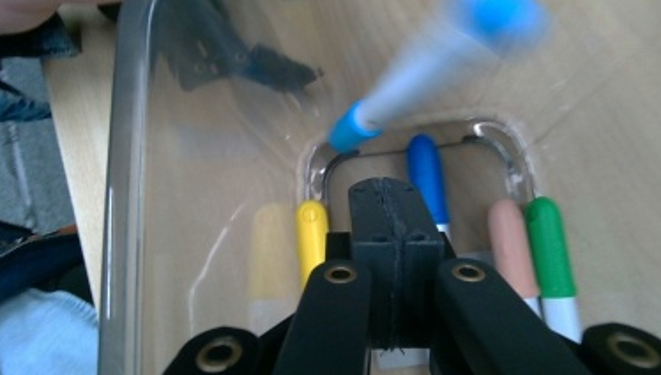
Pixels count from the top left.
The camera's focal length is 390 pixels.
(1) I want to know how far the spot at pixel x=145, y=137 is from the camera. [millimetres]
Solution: about 92 millimetres
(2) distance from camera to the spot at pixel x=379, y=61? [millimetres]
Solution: about 226 millimetres
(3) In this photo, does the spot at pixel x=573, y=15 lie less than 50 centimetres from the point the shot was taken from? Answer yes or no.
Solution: yes
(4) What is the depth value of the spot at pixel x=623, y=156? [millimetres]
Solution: about 195 millimetres
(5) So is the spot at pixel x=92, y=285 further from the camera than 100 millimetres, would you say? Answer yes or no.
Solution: yes
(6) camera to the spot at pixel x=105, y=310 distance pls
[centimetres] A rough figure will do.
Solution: about 8 centimetres
